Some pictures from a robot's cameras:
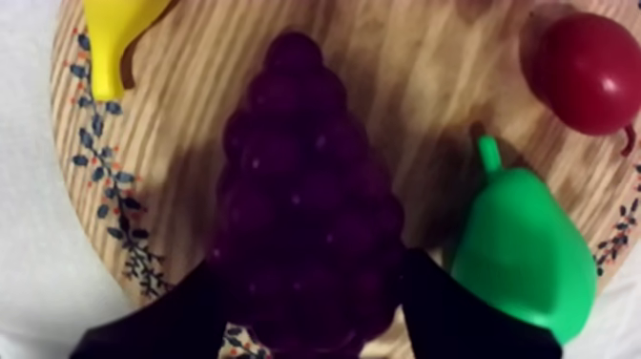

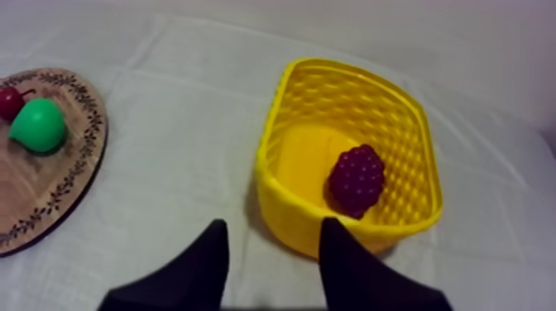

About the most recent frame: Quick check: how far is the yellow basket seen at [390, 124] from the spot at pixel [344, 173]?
10.7 centimeters
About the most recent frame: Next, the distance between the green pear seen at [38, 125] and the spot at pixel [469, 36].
71.4 centimeters
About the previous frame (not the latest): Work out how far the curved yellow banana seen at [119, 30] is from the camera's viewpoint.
9.5 centimeters
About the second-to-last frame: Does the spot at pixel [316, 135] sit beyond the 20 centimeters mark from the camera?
Nope
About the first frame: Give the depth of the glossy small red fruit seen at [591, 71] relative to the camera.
9.9 centimeters
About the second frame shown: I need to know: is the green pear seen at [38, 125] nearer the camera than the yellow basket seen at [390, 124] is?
Yep
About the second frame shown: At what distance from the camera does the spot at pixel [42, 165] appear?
30.1 centimeters
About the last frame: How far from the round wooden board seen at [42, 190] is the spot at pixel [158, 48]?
29.8 centimeters
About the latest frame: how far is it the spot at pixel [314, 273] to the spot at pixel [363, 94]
22.8 centimeters
